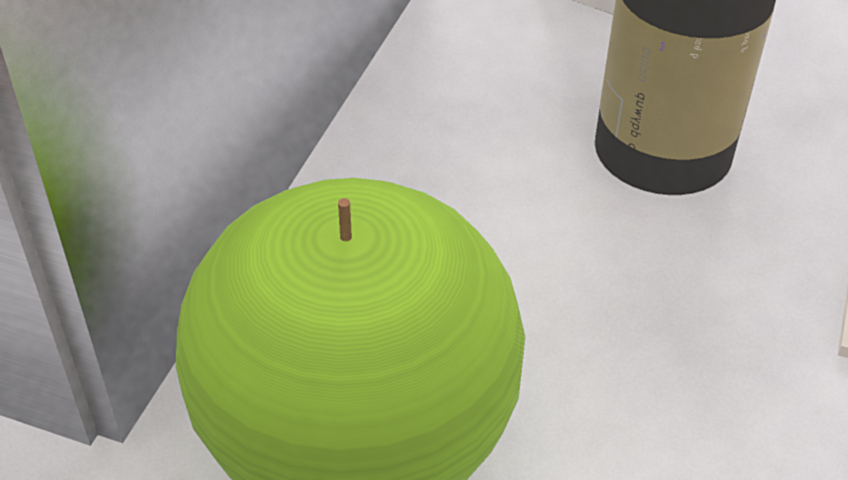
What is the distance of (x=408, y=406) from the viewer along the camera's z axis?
0.24 meters

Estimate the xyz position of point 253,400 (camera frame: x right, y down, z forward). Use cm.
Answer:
(-3.4, 3.2, 23.7)

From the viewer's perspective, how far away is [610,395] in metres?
0.31

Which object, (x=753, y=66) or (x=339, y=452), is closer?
(x=339, y=452)

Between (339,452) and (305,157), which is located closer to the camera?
(339,452)

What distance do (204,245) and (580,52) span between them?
0.16 meters

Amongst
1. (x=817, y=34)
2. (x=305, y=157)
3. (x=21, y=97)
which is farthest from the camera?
(x=817, y=34)

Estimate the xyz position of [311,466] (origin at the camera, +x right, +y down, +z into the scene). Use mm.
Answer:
(-23, 46, 239)

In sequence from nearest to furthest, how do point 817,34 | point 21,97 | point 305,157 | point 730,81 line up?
point 21,97, point 730,81, point 305,157, point 817,34

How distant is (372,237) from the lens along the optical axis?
0.24 meters

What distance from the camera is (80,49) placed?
0.761 ft

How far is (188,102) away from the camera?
28.2cm

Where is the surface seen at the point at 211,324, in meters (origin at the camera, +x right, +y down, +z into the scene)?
(-0.044, 0.018, 0.245)

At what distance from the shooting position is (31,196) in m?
0.24

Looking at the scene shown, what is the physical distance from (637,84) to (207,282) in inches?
5.83

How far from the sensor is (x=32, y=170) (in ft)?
0.75

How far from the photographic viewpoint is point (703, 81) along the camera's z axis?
0.33 meters

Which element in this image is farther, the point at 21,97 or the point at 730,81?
the point at 730,81

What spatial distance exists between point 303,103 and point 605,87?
0.09 m

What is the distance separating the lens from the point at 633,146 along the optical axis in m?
0.35

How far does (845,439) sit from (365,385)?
0.453 ft

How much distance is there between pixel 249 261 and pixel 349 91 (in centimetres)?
15.6

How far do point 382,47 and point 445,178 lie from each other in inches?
2.75
